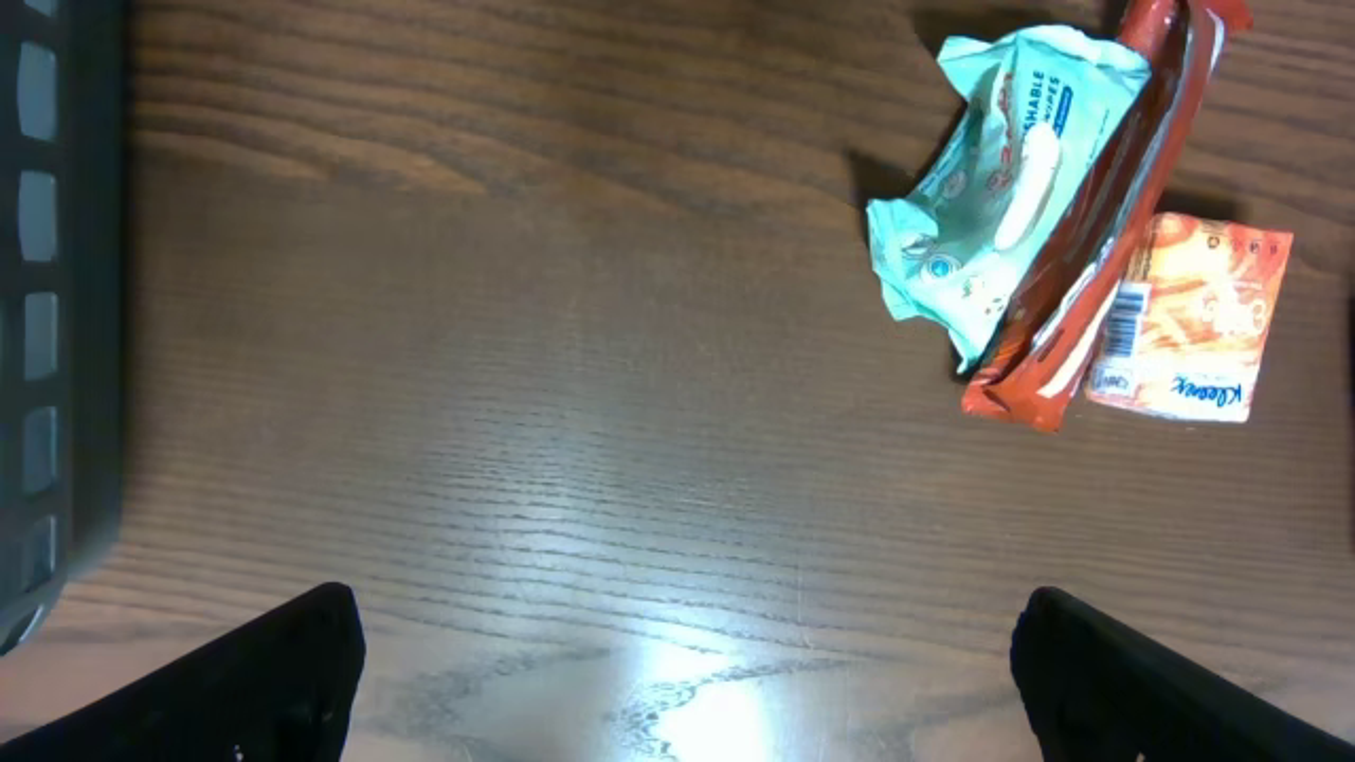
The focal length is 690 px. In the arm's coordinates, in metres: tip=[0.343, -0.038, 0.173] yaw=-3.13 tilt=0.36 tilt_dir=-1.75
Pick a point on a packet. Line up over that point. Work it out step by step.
Packet: at (1188, 320)
Spot straight below the gripper: (648, 419)
Error right in the picture ~ 0.199 m
Error up in the picture ~ 0.043 m
Picture right, in the arm's axes = (cos(yaw), sin(yaw)) = (cos(-3.13), sin(-3.13)) = (-1.000, -0.012)
Picture up, in the arm's axes = (-sin(yaw), cos(yaw)) = (0.012, -1.000)
Move = error right * picture right + error up * picture up = 0.199 * (-1.000, -0.012) + 0.043 * (0.012, -1.000) = (-0.198, -0.045) m
Target = tip + move = (0.343, -0.038) + (-0.198, -0.045) = (0.145, -0.083) m
Distance to move = sqrt((-0.198)**2 + (-0.045)**2) = 0.203 m
Lined up before the move (within 0.02 m)? 0.203 >= 0.02, so no
